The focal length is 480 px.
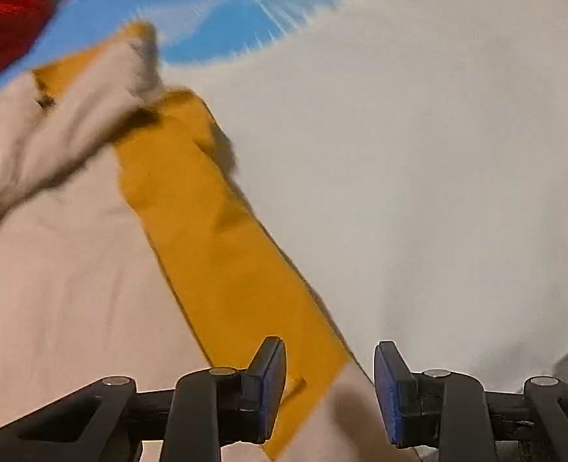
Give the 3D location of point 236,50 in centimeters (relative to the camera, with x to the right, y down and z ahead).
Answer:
(-5.2, -18.8, 47.9)

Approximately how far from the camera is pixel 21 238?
1.193 feet

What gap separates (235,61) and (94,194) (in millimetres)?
196

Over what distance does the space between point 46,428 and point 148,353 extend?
17.2 cm

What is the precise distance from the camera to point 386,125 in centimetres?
31.9

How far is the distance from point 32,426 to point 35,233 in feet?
1.084

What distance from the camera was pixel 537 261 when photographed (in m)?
0.213

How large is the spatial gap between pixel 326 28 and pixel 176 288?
12.25 inches

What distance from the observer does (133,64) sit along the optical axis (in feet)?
1.542

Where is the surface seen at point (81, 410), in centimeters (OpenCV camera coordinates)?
(-3.9, 3.3, 8.1)

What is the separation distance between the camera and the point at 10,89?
57.1cm

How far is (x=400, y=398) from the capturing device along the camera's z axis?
0.302 ft

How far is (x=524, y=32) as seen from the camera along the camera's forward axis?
337mm

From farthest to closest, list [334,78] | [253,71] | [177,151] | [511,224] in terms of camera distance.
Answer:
1. [253,71]
2. [334,78]
3. [177,151]
4. [511,224]

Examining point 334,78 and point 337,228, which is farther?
point 334,78

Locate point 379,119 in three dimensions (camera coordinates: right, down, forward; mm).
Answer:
(66, -78, 326)

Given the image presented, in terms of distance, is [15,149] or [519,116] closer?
[519,116]

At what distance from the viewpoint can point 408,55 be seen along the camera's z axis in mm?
367

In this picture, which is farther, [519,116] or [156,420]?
[519,116]

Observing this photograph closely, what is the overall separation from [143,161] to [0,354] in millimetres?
171

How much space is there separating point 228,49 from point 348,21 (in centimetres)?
13.2

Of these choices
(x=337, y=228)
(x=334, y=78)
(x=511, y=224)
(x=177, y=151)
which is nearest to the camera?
(x=511, y=224)

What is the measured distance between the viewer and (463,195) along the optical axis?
0.839ft
